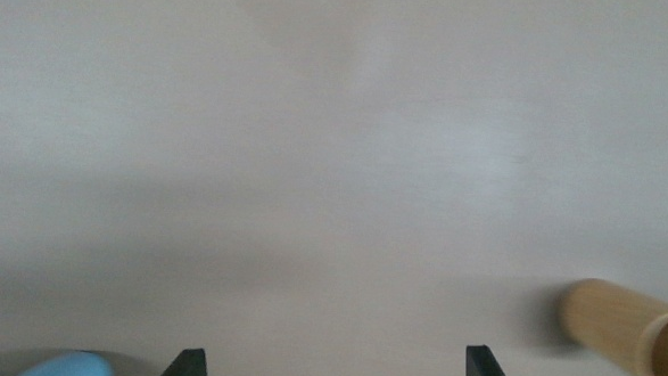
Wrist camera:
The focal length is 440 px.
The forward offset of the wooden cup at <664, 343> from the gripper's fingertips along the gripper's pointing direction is 11 in.
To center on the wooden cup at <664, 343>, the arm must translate right.
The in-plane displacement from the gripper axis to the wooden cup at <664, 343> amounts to 13 in to the right and 5 in down.
